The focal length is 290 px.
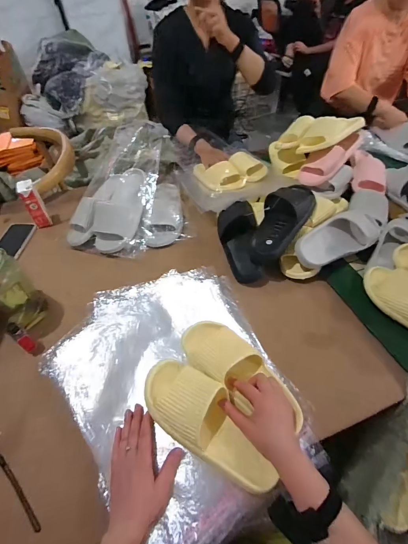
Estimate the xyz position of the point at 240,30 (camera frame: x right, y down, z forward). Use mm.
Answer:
(128, -856, 1034)

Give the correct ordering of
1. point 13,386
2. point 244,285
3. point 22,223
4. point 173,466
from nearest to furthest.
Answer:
point 173,466, point 13,386, point 244,285, point 22,223

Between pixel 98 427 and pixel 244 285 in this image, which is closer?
pixel 98 427

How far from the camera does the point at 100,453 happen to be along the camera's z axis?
48.8cm

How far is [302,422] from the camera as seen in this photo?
20.37 inches

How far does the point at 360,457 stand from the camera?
0.63 metres

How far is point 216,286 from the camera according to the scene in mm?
686

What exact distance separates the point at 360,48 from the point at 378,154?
1.514 ft

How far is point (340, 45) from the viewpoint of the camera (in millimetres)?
1276

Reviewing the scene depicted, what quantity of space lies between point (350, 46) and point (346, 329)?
1.25 m

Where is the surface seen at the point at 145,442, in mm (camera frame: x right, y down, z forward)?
(-96, 279, 478)

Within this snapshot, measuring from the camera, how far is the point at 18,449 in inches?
22.43

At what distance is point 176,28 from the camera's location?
105.5cm

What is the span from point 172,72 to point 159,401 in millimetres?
1215

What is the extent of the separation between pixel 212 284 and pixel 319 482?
0.41 metres

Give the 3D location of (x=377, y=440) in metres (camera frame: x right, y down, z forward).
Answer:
(0.363, 0.353, 0.611)

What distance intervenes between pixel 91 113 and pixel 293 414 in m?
2.70

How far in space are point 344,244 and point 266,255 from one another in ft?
0.67

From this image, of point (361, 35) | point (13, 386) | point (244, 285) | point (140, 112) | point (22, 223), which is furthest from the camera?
point (140, 112)

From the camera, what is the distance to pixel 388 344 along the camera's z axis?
62.8cm

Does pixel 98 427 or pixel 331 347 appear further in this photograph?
pixel 331 347

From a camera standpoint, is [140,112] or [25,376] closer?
[25,376]

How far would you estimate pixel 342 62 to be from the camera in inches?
50.41
